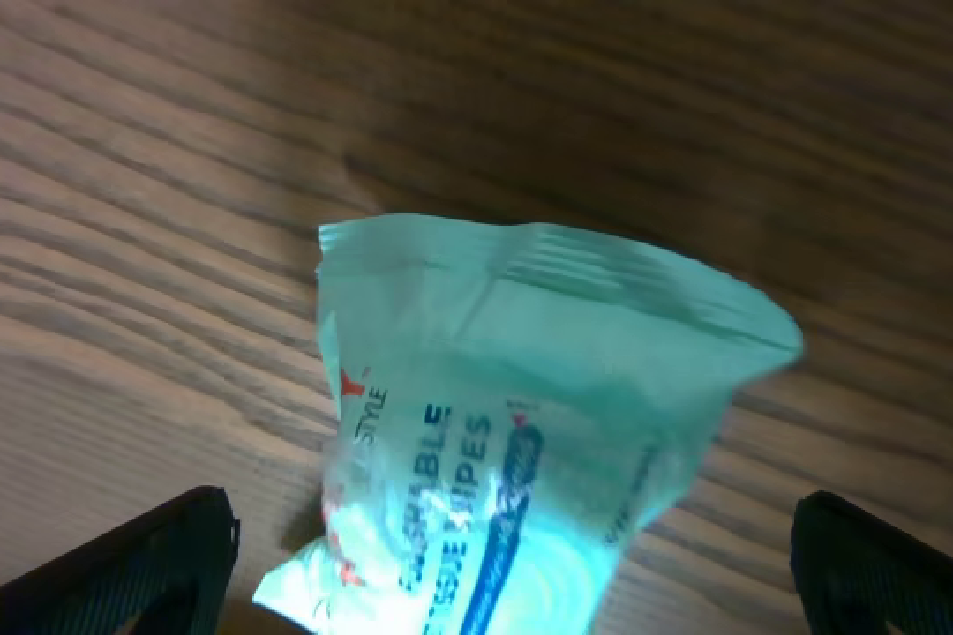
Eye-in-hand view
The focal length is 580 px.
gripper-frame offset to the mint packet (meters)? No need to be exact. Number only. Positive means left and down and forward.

-0.01, -0.03, 0.01

